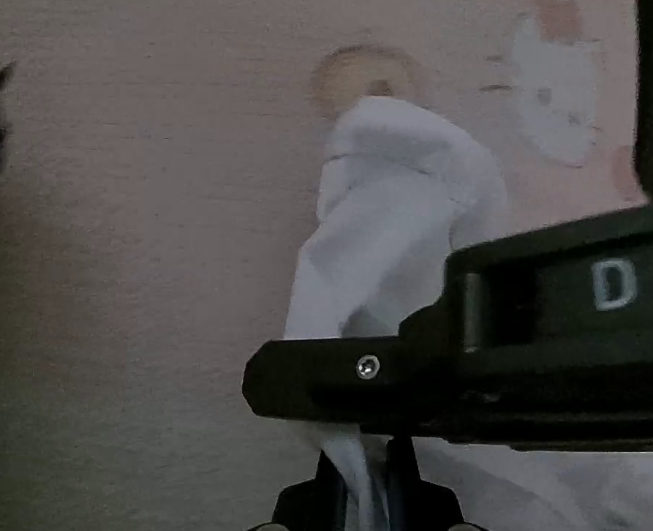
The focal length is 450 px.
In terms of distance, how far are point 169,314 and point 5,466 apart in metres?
0.10

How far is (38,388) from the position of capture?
14.7cm

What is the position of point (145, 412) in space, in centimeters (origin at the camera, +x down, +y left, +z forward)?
(5.5, 7.2, 16.0)

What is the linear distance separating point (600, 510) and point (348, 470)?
0.490 ft

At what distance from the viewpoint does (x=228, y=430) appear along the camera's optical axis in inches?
6.64

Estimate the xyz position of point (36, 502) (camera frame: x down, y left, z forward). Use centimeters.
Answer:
(8.2, 11.0, 12.4)

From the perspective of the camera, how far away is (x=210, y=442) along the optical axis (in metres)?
0.16

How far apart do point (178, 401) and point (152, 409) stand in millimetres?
11

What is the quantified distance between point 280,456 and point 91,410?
0.258 feet

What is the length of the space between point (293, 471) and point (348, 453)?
7.7cm

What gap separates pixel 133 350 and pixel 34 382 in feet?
0.15

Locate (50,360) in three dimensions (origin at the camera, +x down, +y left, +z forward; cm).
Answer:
(3.4, 11.2, 15.5)

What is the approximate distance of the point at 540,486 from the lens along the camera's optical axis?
0.512ft

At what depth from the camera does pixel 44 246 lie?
17.6cm

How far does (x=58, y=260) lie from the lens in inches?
6.95

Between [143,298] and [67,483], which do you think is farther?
[143,298]

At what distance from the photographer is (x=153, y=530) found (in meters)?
0.14

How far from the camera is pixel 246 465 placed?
6.42 inches

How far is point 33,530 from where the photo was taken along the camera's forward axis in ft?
0.39
